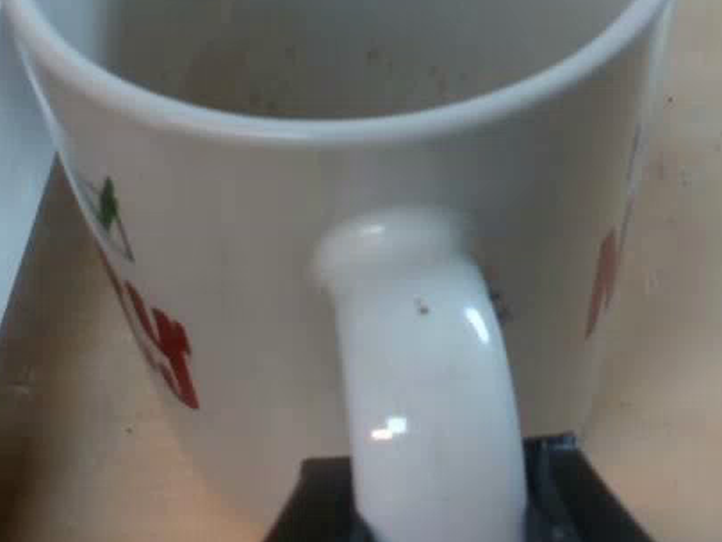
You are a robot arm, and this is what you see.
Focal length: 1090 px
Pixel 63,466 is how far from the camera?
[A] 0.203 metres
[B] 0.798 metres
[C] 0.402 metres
[A] 0.203 metres
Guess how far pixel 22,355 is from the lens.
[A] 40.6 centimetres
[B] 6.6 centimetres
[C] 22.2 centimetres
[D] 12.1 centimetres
[C] 22.2 centimetres
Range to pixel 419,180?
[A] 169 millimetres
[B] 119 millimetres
[B] 119 millimetres
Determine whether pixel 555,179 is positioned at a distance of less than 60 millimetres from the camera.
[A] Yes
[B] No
[B] No
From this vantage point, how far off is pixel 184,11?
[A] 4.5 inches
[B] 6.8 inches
[B] 6.8 inches
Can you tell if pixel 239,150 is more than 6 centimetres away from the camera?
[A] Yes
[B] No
[A] Yes
